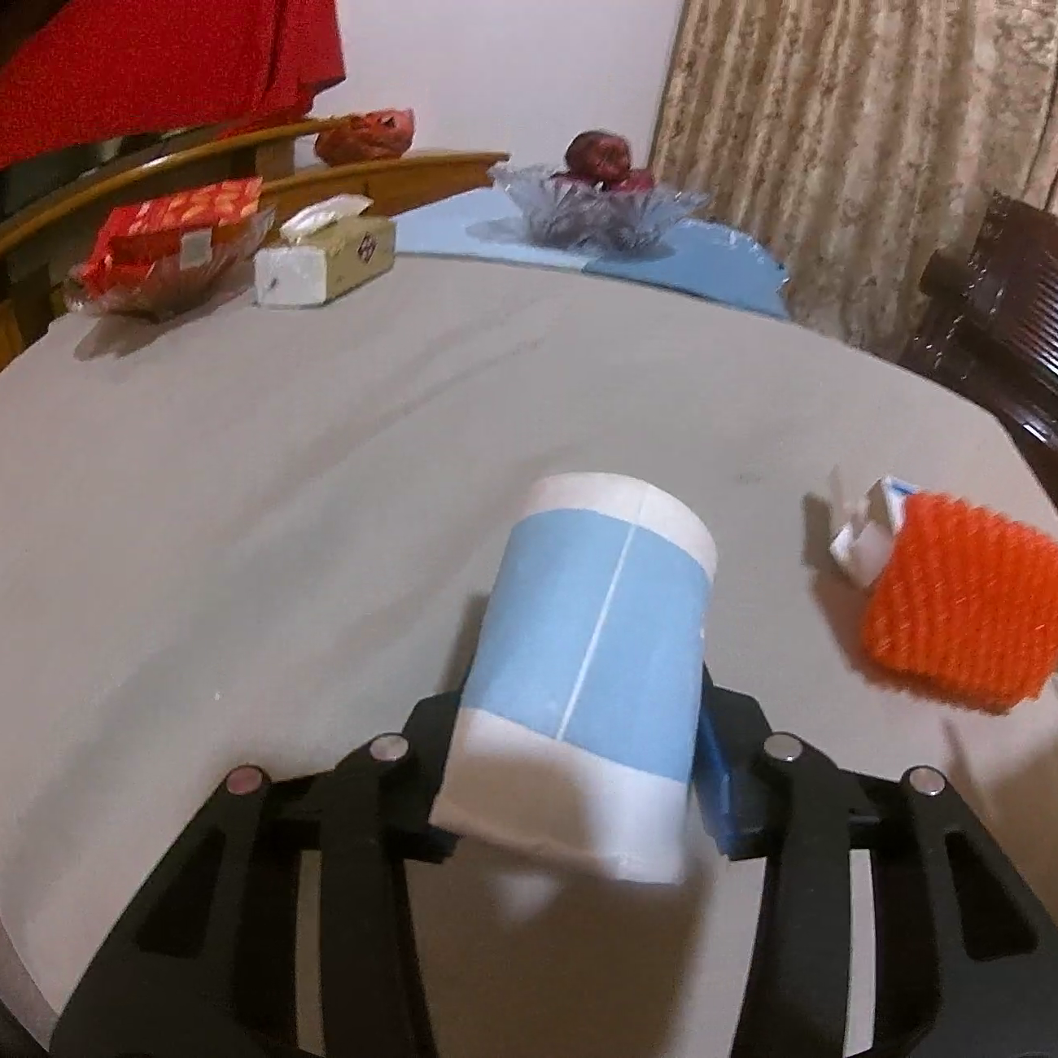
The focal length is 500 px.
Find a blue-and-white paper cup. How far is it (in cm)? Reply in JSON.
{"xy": [583, 684], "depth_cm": 7.6}
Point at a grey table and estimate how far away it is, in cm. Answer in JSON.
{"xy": [258, 487], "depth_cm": 19.4}
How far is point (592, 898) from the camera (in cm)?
10.8
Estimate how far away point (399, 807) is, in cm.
6.5
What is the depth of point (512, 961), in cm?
9.2
